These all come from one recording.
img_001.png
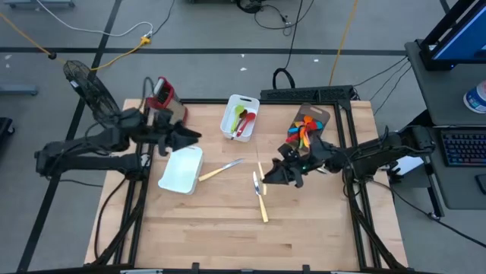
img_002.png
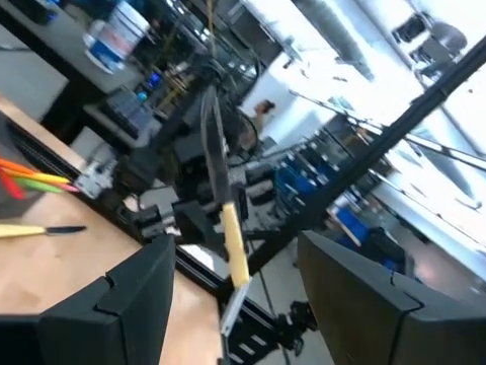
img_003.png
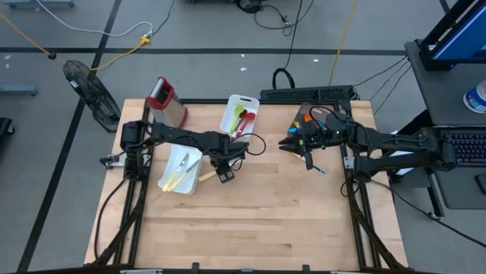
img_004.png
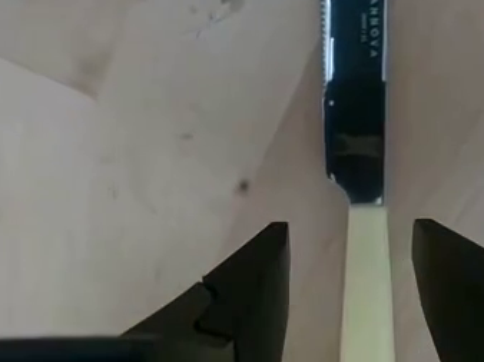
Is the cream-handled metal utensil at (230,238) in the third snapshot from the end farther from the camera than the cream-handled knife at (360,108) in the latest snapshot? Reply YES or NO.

YES

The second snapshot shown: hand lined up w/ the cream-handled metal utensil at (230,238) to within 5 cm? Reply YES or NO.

NO

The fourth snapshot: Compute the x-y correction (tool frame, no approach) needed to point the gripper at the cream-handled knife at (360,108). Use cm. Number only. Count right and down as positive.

(0.3, -2.8)

